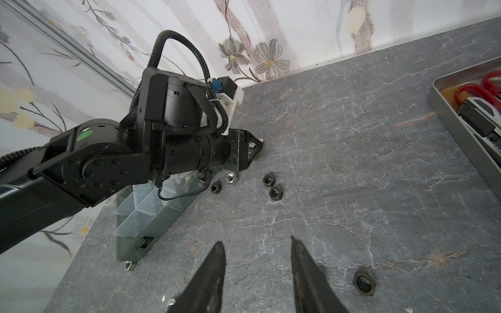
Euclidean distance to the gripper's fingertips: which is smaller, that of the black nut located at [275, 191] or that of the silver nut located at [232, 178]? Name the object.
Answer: The black nut
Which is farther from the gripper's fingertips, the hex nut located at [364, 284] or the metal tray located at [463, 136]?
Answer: The metal tray
